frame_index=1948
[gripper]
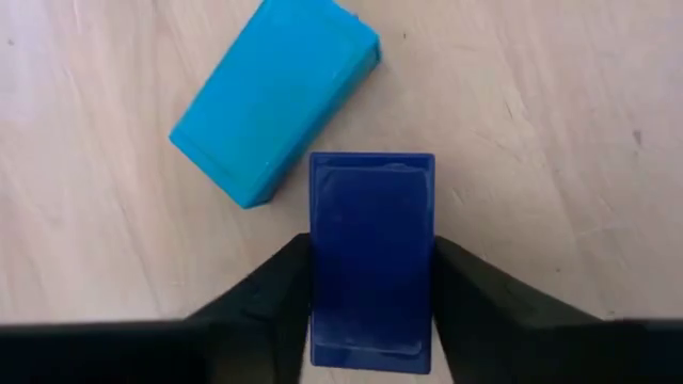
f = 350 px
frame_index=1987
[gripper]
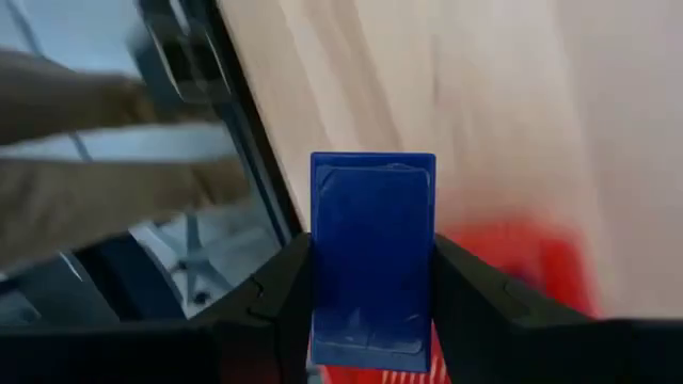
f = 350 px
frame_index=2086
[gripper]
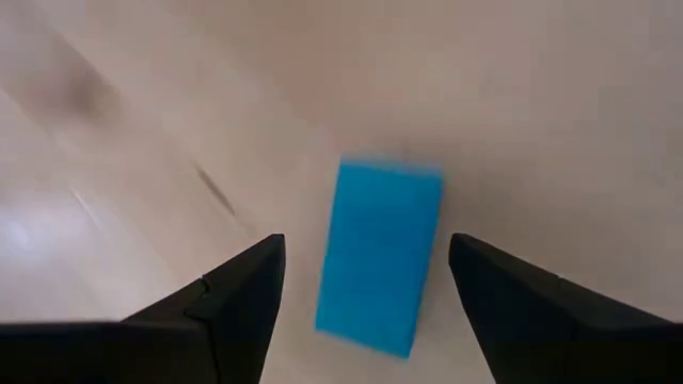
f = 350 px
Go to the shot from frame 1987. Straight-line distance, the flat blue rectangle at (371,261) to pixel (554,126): 14.8 cm.
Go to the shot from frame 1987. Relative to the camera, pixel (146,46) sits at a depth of 21.9 cm.
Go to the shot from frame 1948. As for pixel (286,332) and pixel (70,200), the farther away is pixel (70,200).
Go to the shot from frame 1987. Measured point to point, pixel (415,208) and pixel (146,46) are 21.5 cm apart.
